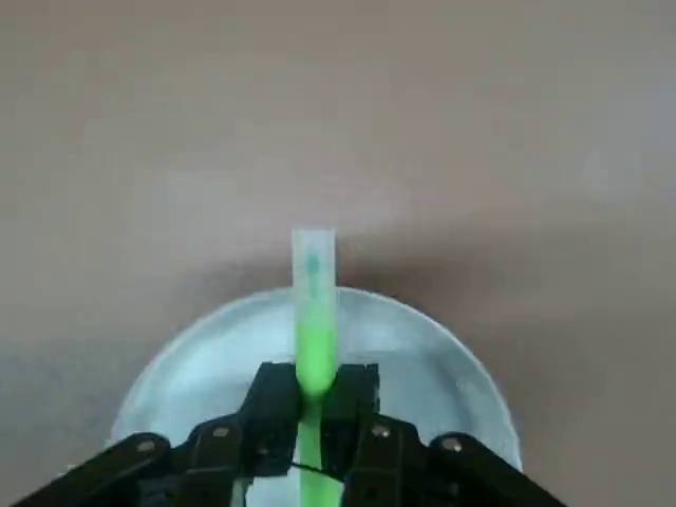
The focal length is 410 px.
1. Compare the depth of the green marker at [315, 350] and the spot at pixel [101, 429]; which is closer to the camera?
It looks like the green marker at [315, 350] is nearer.
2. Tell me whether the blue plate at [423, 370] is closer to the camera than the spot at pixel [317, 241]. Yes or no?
No
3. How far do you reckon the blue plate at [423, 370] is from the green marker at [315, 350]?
Somewhere around 0.088 meters.
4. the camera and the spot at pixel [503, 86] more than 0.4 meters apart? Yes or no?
No
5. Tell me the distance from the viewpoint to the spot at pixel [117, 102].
Roughly 0.200 meters from the viewpoint.
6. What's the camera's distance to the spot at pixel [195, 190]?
Depth: 0.202 meters.
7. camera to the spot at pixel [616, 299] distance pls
Approximately 0.209 meters.
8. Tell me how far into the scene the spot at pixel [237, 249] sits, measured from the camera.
Depth: 0.202 meters.
